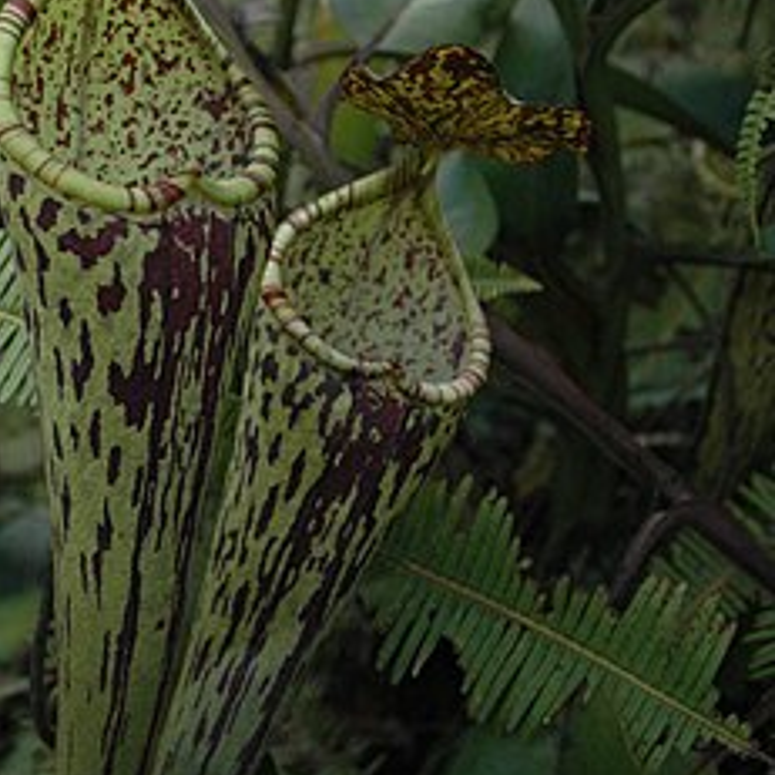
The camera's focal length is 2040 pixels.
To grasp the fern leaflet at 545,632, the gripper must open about 2in.
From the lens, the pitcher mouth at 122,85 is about 30in away.
